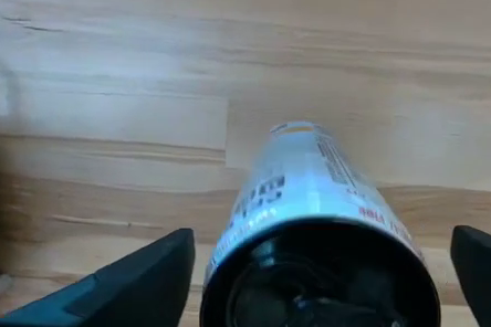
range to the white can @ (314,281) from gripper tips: 33 mm
